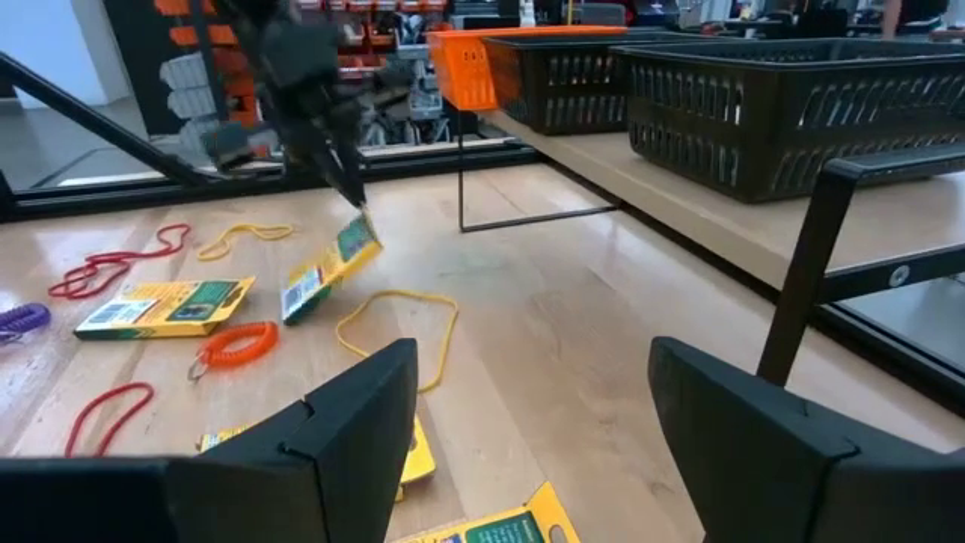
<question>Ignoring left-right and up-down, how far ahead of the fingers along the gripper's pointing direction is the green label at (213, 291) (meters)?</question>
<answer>Around 0.287 meters forward.</answer>
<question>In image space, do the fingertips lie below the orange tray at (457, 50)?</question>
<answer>Yes.</answer>
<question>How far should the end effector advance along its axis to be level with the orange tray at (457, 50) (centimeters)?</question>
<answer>About 32.6 centimeters.</answer>
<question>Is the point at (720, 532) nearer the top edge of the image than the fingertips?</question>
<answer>No.</answer>
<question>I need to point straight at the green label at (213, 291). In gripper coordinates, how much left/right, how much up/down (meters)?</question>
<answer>Shift 0.243 meters left and 0.102 meters down.</answer>
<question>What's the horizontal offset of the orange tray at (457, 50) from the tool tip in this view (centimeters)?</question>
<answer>3.3 centimeters left, roughly.</answer>
